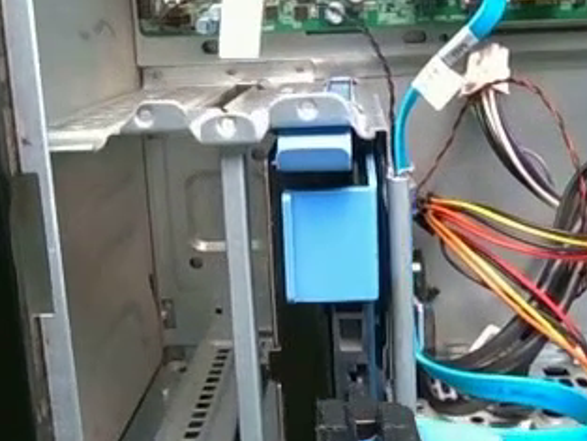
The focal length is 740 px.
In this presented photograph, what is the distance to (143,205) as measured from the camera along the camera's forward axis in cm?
31.9

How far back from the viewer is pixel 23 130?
15.6 centimetres

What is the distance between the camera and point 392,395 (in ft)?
0.619

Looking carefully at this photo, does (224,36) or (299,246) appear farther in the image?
(224,36)

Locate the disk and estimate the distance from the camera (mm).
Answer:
(329, 233), 168 mm

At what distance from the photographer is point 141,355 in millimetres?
296

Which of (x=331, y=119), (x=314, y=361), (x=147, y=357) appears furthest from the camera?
(x=147, y=357)

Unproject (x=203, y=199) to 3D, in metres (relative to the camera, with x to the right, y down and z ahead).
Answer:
(-0.040, -0.010, 0.330)

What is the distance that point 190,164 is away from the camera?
326mm

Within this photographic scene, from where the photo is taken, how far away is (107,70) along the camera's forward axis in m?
0.272

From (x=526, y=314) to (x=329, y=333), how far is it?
0.341 feet

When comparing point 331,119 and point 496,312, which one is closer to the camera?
point 331,119

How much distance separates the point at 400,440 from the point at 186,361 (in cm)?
21.4

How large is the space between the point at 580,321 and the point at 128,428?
0.198m

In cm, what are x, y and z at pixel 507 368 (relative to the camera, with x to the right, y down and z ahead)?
(7.5, 5.1, 26.2)

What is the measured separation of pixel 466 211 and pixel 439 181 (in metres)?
0.053

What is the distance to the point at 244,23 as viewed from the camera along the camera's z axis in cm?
23.4

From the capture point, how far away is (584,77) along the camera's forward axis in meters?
0.303
